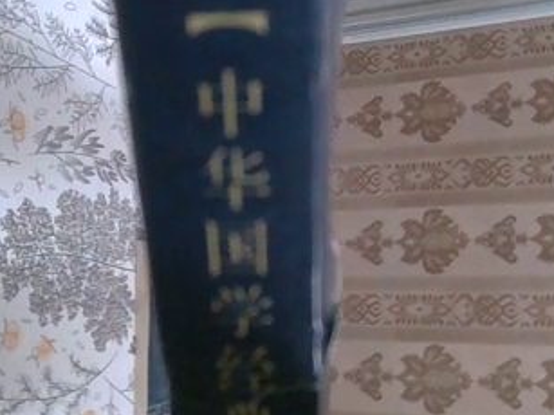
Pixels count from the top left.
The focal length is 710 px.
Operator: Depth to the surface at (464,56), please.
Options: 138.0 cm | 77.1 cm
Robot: 77.1 cm
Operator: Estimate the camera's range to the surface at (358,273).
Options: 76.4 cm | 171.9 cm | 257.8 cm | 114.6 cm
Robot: 76.4 cm
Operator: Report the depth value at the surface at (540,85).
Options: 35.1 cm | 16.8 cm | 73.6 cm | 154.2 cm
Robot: 73.6 cm
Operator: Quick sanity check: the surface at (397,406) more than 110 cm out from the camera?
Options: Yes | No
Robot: No
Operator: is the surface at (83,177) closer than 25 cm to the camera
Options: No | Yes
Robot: No
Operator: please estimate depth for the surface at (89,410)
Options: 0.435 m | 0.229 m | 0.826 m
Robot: 0.435 m
